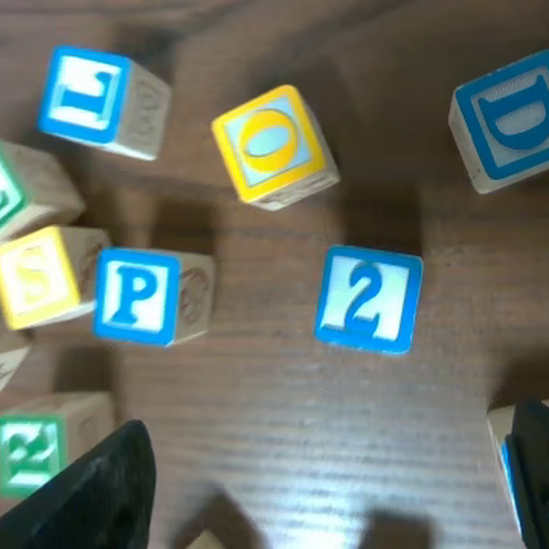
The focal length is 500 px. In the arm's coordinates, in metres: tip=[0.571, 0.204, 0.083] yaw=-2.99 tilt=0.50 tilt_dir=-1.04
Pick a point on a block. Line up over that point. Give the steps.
Block: pixel (276, 153)
Going straight down, the gripper lands at: (365, 375)
Offset right in the image ≈ -0.024 m
Offset up in the image ≈ 0.074 m
Image right, in the arm's axes = (cos(yaw), sin(yaw)) = (cos(-2.99), sin(-2.99)) = (-0.989, -0.151)
Image up, in the arm's axes = (-sin(yaw), cos(yaw)) = (0.151, -0.989)
Move = offset right × image right + offset up × image up = -0.024 × (-0.989, -0.151) + 0.074 × (0.151, -0.989) = (0.035, -0.070) m
Goal = tip + move = (0.571, 0.204) + (0.035, -0.070) = (0.606, 0.134) m
Length of the move = √(0.035² + (-0.070)²) = 0.078 m
Lined up before the move (within 0.02 m)? 0.078 ≥ 0.02, so no
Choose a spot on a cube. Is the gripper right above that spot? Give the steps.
Cube: pixel (516, 121)
Going straight down, the gripper lands at: (365, 375)
Offset right in the image ≈ 0.047 m
Offset up in the image ≈ 0.080 m
Image right, in the arm's axes = (cos(yaw), sin(yaw)) = (cos(-2.99), sin(-2.99)) = (-0.989, -0.151)
Image up, in the arm's axes = (-sin(yaw), cos(yaw)) = (0.151, -0.989)
Move = offset right × image right + offset up × image up = 0.047 × (-0.989, -0.151) + 0.080 × (0.151, -0.989) = (-0.034, -0.086) m
Goal = tip + move = (0.571, 0.204) + (-0.034, -0.086) = (0.537, 0.118) m
Length of the move = √((-0.034)² + (-0.086)²) = 0.092 m
Lined up (within 0.02 m)? 0.092 ≥ 0.02, so no
